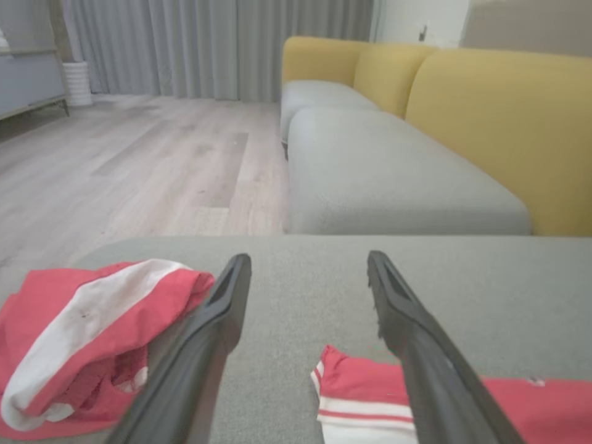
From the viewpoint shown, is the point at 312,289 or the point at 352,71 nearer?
the point at 312,289

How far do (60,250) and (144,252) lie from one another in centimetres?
81.3

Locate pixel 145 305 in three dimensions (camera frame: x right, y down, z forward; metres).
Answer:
(-0.138, 0.077, 0.278)

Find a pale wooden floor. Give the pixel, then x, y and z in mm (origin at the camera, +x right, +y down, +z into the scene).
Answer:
[99, 167], at (-1048, -291, 1639)

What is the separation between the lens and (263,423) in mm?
232

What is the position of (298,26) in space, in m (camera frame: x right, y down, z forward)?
(0.024, -2.145, 3.346)

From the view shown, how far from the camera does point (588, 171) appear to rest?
2.080 ft

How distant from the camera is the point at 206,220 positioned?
1.24 metres

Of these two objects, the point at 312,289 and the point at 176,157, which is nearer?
the point at 312,289

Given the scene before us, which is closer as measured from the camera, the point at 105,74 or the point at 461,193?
the point at 461,193

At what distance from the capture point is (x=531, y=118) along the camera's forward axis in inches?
31.20

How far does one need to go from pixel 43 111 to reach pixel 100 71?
1.07 metres

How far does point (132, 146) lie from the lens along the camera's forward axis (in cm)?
195.8

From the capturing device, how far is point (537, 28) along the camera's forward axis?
1.15 m

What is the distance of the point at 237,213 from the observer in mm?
1299

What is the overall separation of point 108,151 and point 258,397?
2.04 metres

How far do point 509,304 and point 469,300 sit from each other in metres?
0.05

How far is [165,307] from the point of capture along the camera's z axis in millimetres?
288
